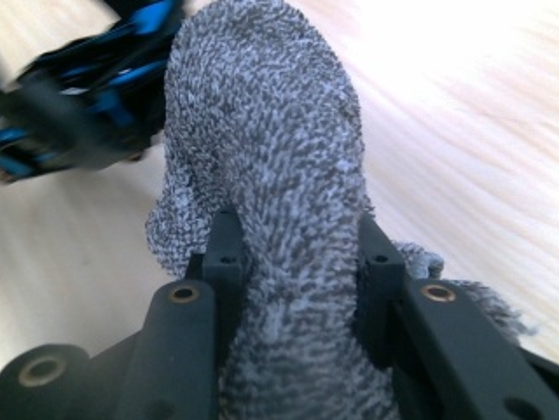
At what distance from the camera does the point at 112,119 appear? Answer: Its depth is about 130 millimetres.
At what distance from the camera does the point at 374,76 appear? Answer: Its depth is about 277 millimetres.
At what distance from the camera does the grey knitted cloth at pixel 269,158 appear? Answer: Its depth is about 83 millimetres.
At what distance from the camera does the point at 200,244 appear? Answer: Its depth is about 104 millimetres.
